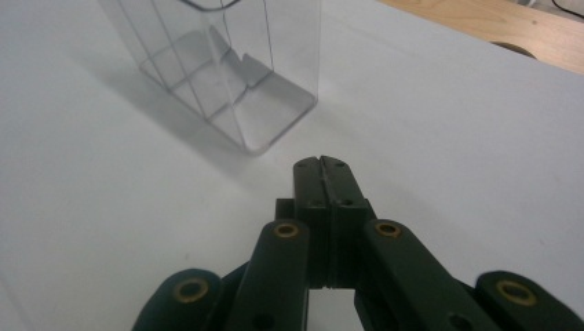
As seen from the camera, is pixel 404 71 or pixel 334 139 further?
pixel 404 71

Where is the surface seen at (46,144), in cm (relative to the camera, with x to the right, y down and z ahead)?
(-15.1, -1.3, 18.3)

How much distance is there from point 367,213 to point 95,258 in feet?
0.443

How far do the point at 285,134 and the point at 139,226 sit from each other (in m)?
0.092

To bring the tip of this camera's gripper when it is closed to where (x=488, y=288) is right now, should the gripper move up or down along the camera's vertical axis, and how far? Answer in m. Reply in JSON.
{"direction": "down", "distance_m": 0.016}

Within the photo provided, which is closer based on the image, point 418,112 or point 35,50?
point 418,112

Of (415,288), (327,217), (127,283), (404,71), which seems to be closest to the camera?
(415,288)

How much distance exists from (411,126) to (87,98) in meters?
0.212

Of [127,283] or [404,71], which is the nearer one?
[127,283]

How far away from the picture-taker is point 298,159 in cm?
16.7

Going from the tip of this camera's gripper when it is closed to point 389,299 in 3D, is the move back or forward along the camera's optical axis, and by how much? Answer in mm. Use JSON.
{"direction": "back", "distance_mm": 55}

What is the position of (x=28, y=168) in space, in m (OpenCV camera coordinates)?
(-0.154, 0.002, 0.174)

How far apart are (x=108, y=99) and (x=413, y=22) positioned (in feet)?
0.751

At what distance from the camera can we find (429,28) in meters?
0.224

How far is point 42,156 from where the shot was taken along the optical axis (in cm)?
17.8

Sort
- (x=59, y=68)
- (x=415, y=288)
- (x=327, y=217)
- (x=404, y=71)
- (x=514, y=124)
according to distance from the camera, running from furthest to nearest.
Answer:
(x=59, y=68), (x=404, y=71), (x=514, y=124), (x=327, y=217), (x=415, y=288)

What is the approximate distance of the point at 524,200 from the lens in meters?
0.147

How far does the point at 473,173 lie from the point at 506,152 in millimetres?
25

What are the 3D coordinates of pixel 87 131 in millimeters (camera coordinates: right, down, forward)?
(-128, -21, 187)

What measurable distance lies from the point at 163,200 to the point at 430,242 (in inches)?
5.30

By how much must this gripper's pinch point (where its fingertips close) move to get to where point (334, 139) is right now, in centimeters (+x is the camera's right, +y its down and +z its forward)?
(1.6, -2.1, 6.0)

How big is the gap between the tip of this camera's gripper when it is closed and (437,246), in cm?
7.1

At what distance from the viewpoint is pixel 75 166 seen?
0.566ft

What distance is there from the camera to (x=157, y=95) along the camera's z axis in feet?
0.657

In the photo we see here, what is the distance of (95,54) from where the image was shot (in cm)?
22.9

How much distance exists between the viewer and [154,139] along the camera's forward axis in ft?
0.590

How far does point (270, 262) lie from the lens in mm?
60
